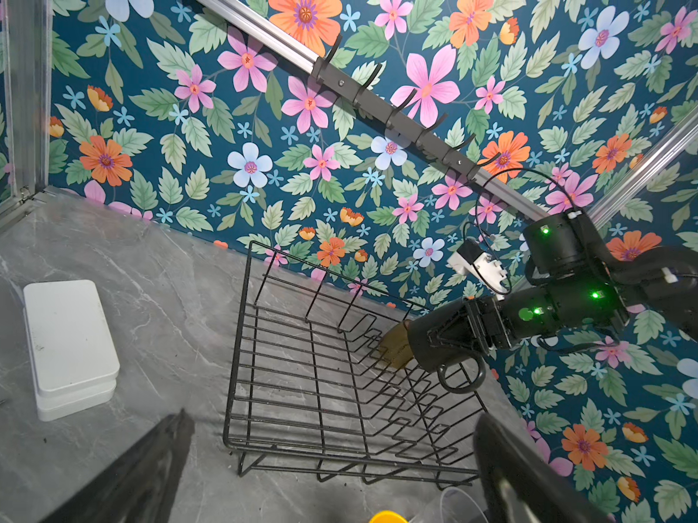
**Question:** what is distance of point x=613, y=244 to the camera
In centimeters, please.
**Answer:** Depth: 79.4 cm.

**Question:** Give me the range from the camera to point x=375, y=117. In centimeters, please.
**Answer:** Roughly 55.4 cm from the viewpoint.

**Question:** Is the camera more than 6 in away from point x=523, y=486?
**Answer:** nope

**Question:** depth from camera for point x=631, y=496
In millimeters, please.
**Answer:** I'd estimate 633 mm.

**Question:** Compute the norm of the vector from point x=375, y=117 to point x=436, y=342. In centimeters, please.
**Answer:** Looks like 39.0 cm.

